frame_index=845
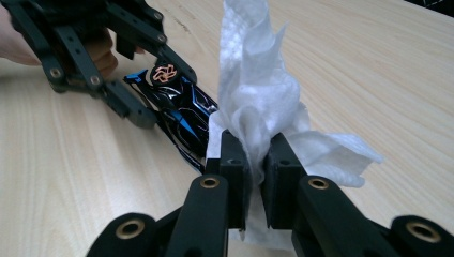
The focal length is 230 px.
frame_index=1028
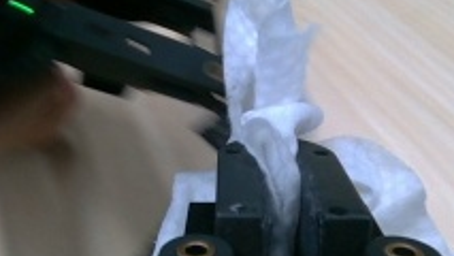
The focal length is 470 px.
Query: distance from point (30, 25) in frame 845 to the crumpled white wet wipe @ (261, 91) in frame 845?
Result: 6.4 in
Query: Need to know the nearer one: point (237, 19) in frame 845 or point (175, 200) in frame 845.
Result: Point (237, 19) in frame 845
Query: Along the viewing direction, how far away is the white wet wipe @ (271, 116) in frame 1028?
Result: 3.7 in
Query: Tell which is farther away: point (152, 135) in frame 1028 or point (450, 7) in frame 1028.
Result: Point (450, 7) in frame 1028
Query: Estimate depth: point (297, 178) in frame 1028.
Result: 3.5 in
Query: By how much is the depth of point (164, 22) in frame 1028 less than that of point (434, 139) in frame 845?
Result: 2.4 in
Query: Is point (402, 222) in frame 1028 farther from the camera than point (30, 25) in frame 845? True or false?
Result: False
